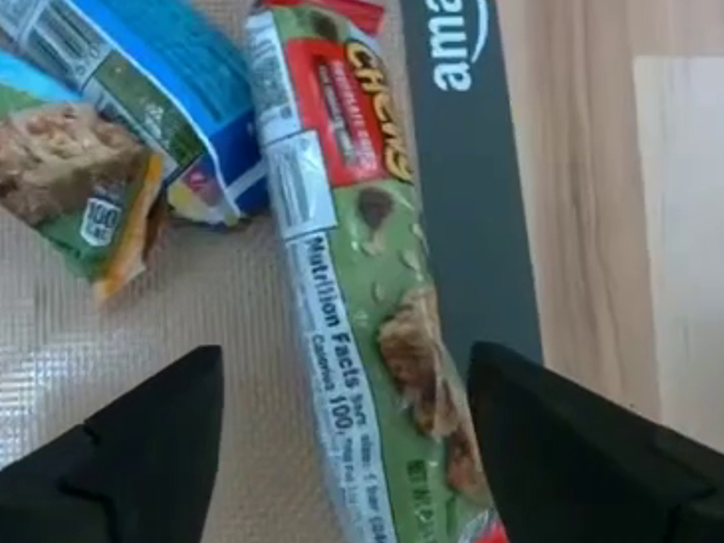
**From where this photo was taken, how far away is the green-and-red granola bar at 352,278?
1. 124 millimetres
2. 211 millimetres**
1

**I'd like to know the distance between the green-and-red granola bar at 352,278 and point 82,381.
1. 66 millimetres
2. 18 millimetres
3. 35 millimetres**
1

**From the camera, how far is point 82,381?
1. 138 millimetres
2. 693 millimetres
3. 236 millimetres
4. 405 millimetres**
1

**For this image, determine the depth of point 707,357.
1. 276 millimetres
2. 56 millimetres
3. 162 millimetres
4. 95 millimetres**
3

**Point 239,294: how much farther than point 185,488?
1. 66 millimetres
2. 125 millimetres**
1

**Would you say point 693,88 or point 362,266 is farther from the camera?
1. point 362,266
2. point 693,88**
2

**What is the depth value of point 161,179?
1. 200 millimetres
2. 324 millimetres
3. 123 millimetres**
3

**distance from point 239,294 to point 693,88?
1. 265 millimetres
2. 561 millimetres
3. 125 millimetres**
3

